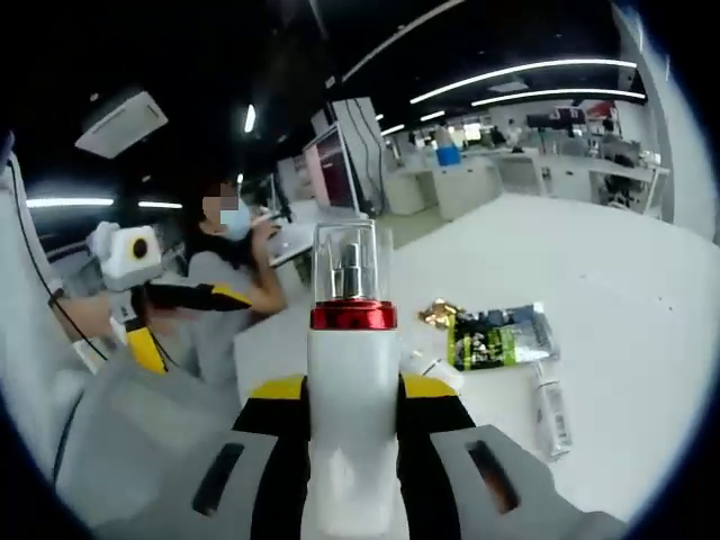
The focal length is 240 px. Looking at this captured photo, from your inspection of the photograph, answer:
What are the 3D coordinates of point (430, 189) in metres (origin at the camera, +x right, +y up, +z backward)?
(1.146, 1.262, -3.394)

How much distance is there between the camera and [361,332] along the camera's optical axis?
0.092m

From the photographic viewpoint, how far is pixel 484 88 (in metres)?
3.567

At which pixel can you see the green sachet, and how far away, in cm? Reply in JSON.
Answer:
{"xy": [498, 335], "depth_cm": 28.4}

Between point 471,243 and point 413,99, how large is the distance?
5425mm

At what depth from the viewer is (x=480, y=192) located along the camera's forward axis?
220.5 centimetres

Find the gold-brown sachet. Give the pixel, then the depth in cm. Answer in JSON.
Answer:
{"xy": [438, 314], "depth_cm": 37.6}

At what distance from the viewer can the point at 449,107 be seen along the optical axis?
420.3 cm

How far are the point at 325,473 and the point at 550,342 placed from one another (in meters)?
0.314

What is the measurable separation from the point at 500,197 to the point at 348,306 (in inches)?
42.34

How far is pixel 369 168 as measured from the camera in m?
4.304

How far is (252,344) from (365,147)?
4539mm

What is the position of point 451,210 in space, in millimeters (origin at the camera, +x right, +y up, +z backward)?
(1196, 757, -2743)

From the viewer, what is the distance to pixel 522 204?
730 mm

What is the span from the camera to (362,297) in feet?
0.317

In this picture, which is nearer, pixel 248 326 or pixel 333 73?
pixel 333 73

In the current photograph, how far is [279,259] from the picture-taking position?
20.72 inches

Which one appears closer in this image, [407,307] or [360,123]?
[407,307]

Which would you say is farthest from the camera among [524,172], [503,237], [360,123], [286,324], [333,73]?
[360,123]
